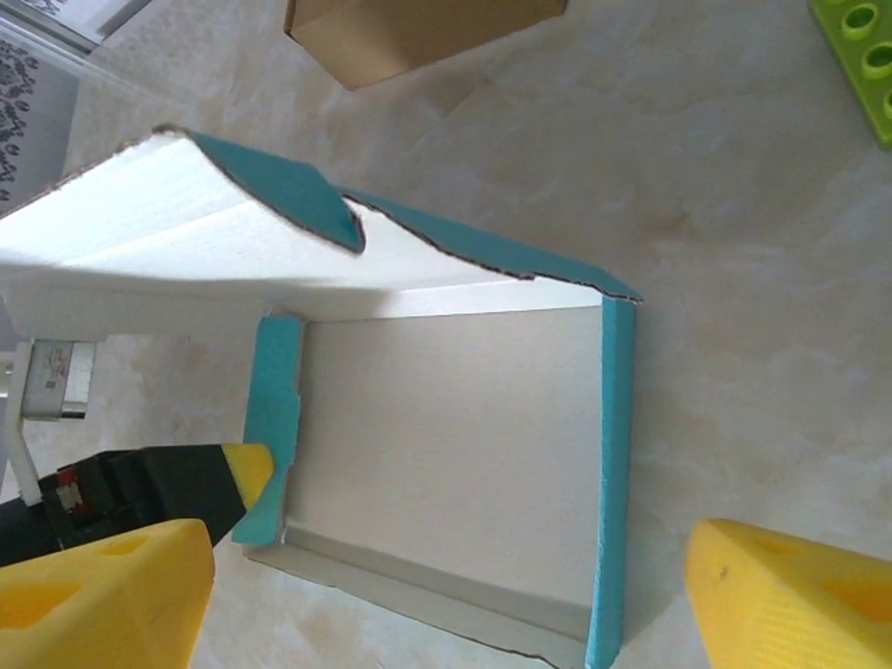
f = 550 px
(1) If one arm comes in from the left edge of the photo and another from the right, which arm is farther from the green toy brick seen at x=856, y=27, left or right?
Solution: Left.
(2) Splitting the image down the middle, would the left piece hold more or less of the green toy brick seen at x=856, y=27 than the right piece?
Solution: Less.
